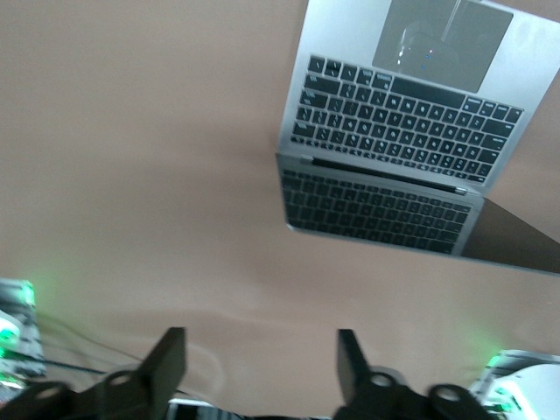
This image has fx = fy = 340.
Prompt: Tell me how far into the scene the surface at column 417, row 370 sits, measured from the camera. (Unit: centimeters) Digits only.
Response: 65.0

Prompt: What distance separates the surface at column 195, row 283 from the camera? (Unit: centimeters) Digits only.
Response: 51.6

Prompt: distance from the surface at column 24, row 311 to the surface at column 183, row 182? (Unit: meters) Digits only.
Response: 0.348

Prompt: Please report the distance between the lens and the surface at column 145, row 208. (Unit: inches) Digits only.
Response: 17.8

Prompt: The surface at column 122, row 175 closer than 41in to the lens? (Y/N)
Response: Y.

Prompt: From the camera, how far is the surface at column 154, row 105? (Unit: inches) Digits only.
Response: 15.4

